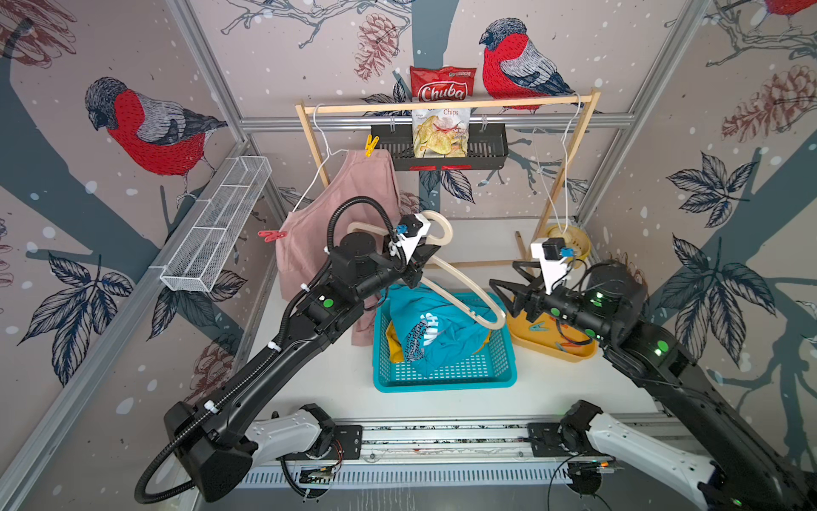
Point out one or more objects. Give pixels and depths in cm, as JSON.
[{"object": "yellow t-shirt", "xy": [395, 338], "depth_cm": 86.2}, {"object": "yellow clothespin", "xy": [371, 143], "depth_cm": 78.2}, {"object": "white hanger of pink shirt", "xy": [330, 152], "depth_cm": 68.3}, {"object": "white wire hanger", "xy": [534, 131], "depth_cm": 102.1}, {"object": "red Chuba chips bag", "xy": [437, 133], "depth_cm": 87.1}]
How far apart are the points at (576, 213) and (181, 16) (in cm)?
137.1
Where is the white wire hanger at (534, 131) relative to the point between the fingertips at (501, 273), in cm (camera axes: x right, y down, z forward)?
21.7, -43.3, 40.2
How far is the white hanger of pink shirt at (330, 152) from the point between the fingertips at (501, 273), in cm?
45.0
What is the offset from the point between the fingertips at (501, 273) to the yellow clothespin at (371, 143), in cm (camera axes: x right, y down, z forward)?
-28.6, -31.4, 16.4
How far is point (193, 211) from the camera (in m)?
0.753
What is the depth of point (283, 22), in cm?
76.9
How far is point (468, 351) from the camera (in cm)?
83.3
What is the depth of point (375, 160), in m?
0.817
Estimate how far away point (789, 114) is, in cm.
56.8
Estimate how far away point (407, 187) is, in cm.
117.1
